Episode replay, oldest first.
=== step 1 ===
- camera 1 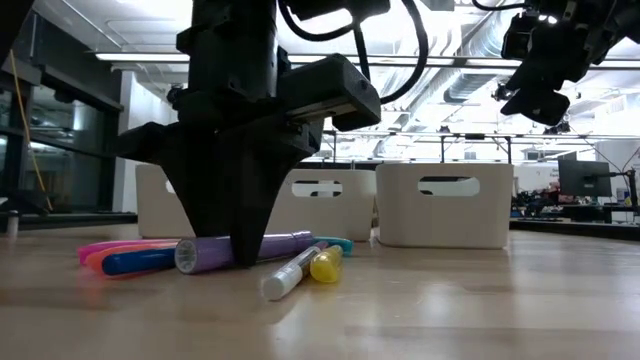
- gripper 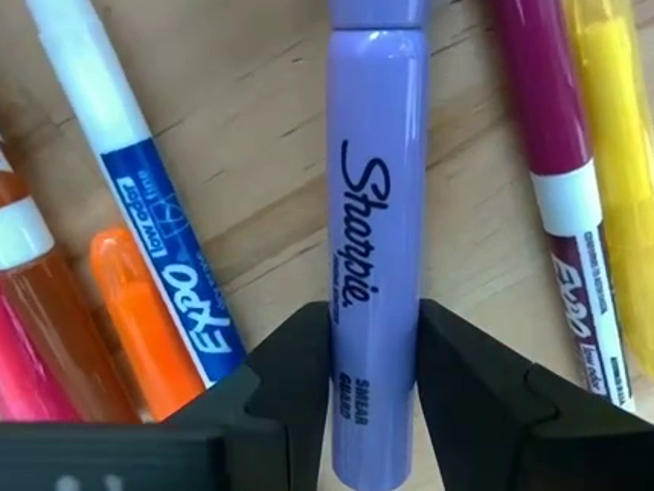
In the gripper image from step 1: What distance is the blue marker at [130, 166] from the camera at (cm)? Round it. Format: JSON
{"answer_cm": 9}
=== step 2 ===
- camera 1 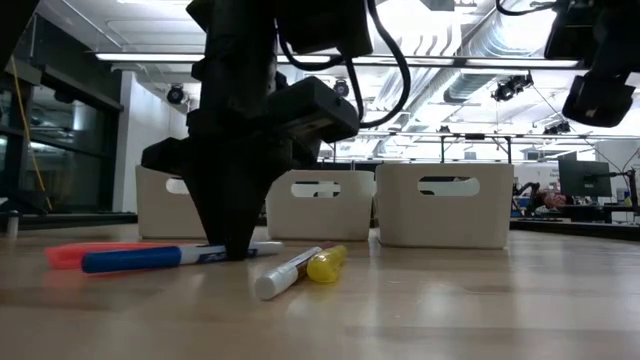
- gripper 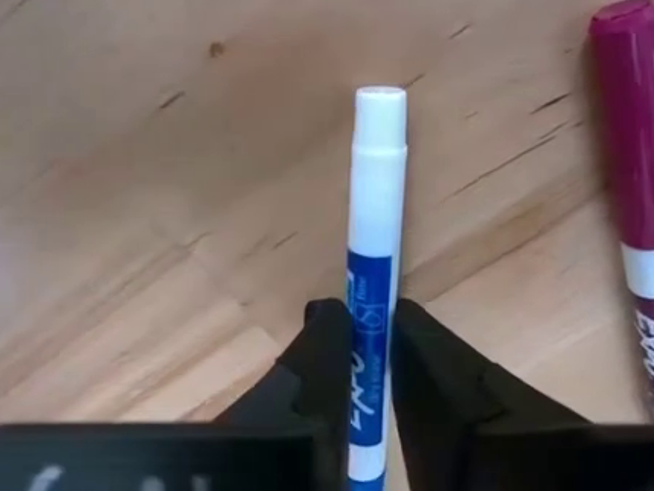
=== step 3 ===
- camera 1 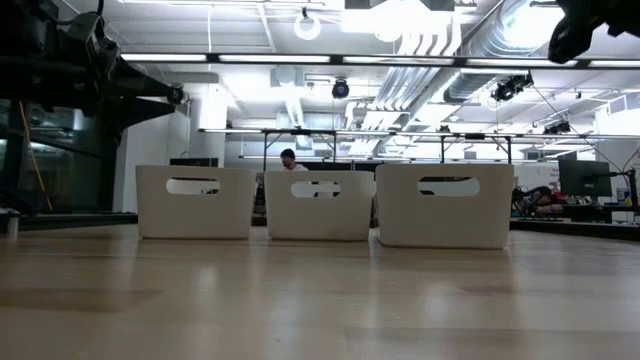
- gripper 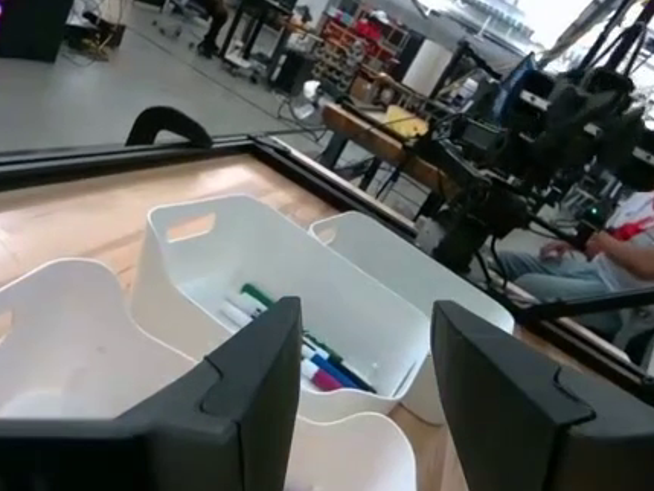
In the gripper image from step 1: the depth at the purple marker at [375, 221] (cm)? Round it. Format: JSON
{"answer_cm": 8}
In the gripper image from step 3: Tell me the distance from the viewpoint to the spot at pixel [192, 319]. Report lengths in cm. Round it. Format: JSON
{"answer_cm": 31}
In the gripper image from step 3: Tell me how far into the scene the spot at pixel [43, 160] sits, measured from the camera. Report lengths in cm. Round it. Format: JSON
{"answer_cm": 45}
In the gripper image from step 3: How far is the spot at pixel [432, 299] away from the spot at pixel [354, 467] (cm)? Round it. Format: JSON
{"answer_cm": 28}
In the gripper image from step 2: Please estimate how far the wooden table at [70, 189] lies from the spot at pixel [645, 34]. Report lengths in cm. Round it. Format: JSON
{"answer_cm": 10}
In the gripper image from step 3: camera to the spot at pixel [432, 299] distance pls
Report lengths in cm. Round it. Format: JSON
{"answer_cm": 52}
